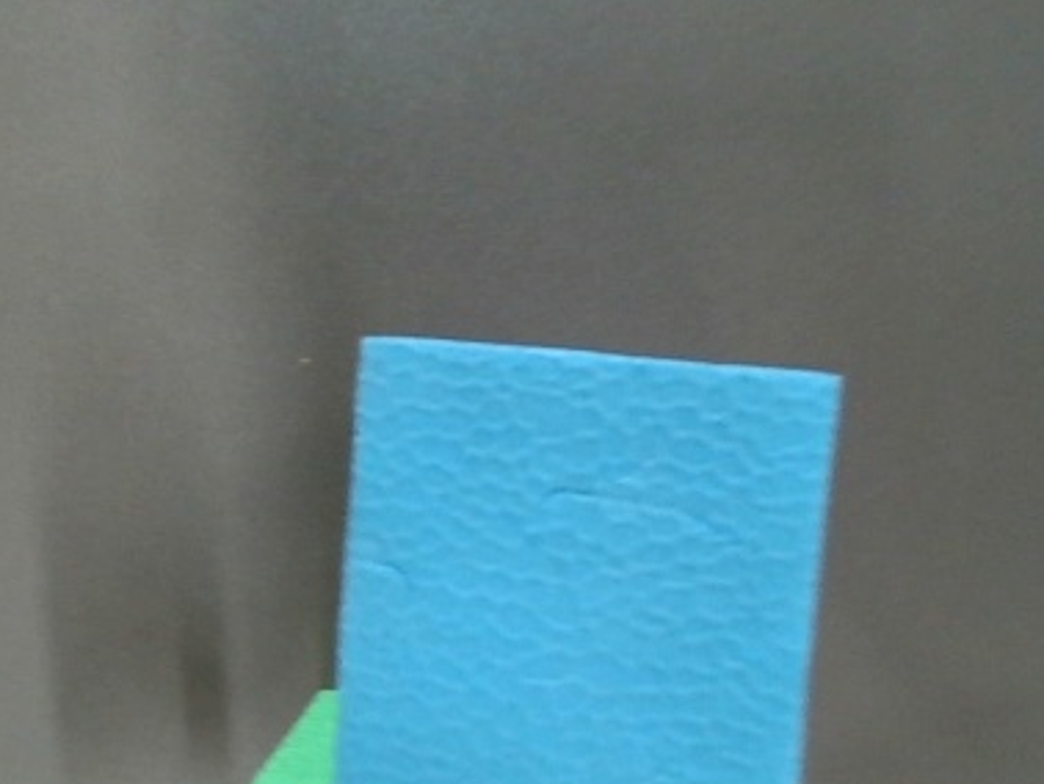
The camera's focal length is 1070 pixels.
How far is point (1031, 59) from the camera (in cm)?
18.8
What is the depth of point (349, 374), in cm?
19.5
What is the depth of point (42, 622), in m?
0.199
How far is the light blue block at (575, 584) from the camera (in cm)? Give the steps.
True span ≈ 5.9 cm
Opposite edges: (346, 565), (813, 604)
Span in the image = √((813 - 346)² + (604 - 565)²) = 469 px
Distance = focal length · true span / span in the image = 1070 · 5.9 / 469 = 13.5 cm
